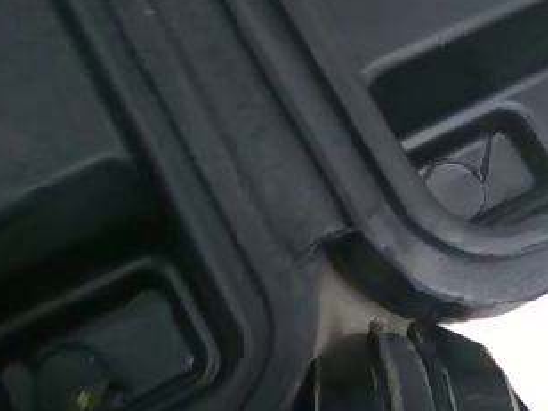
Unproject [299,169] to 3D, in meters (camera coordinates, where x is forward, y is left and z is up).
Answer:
(0.081, -0.003, 0.004)

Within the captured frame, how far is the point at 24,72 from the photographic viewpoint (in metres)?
0.091

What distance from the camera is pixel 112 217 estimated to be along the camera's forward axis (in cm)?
9.0

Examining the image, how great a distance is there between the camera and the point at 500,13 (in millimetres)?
92

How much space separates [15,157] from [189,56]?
0.024m

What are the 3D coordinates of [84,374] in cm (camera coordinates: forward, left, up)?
(9.1, 2.4, -2.2)

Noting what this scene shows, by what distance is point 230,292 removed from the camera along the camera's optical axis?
0.240 feet

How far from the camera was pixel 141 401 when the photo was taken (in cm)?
8.7

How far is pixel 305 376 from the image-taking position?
81 mm

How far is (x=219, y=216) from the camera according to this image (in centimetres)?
7.8

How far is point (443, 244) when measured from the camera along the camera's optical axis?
75 mm

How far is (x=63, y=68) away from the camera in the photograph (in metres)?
0.091

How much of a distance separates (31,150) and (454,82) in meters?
0.055

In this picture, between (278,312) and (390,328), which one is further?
(390,328)

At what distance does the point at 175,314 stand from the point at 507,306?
4.4 centimetres

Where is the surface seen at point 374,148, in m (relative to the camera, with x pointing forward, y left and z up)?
(0.081, -0.012, 0.007)

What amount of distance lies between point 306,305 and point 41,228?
1.38 inches

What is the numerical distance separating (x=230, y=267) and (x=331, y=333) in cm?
2.9

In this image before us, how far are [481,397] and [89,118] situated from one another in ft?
0.186
